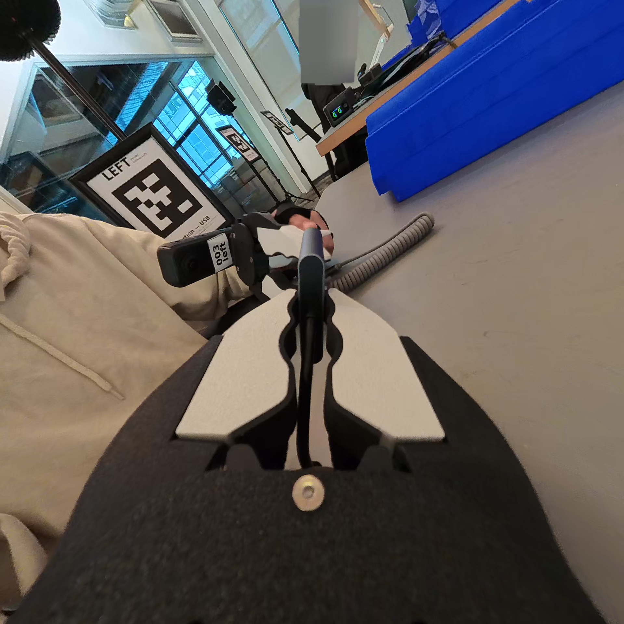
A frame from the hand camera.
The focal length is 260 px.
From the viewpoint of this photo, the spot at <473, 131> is 31.7 centimetres away.
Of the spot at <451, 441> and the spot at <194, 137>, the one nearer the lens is the spot at <451, 441>.
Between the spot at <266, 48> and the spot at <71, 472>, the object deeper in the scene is the spot at <266, 48>.
